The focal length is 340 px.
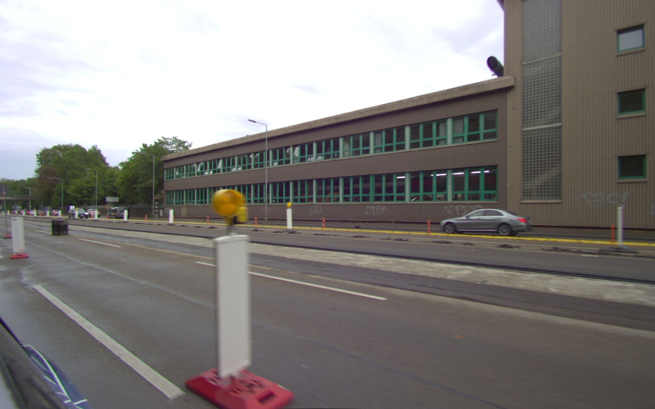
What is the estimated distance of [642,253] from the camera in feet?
30.4

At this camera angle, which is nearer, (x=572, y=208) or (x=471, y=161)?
(x=572, y=208)

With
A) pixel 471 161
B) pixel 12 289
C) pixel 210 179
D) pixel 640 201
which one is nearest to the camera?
pixel 12 289

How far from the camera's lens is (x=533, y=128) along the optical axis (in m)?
22.7

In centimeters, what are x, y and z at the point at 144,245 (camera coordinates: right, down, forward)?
(-784, 179, 1495)

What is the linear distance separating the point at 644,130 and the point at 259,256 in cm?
2236

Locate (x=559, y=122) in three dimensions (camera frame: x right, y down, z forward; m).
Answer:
(15.21, -5.03, 21.84)

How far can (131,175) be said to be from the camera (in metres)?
60.5

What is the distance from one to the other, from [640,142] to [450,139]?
10874 millimetres

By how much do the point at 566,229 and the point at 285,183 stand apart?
87.8 feet

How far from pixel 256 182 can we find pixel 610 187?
33.7 m

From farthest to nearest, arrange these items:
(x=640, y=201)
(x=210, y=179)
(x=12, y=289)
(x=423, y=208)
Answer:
(x=210, y=179) > (x=423, y=208) > (x=640, y=201) > (x=12, y=289)

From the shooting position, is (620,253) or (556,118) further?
(556,118)

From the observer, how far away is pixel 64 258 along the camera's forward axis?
36.3 feet

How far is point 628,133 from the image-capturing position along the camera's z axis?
19449mm

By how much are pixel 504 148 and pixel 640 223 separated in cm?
845

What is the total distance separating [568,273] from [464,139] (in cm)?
2044

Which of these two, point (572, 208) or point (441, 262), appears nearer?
point (441, 262)

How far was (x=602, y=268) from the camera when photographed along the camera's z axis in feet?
23.6

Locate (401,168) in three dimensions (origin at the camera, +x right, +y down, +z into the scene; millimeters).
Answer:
(6765, -2870, 29018)

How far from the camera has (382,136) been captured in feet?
100

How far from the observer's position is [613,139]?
1989 cm

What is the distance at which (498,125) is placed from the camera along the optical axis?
29.6 metres
